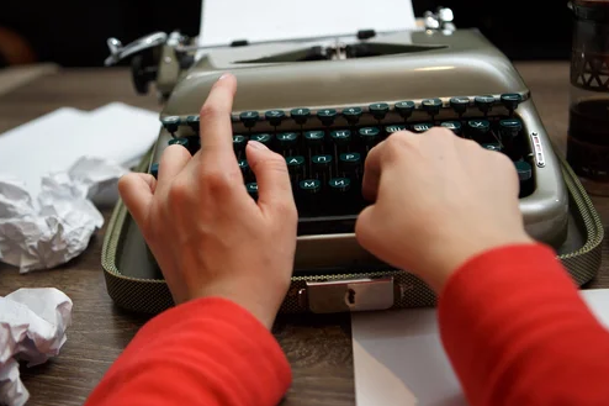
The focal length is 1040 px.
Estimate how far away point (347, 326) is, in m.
0.705
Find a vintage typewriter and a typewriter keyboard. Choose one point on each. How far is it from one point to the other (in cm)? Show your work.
Vintage typewriter: at (354, 116), depth: about 79.3 cm
Typewriter keyboard: at (348, 146), depth: about 79.1 cm
Difference across the image: about 2.3 cm
Depth difference = 79.3 - 79.1 = 0.2 cm
Distance = sqrt(difference across the image^2 + depth difference^2) = sqrt(2.3^2 + 0.2^2) = 2.3 cm
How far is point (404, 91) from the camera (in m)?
0.805
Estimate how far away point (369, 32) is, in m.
0.927
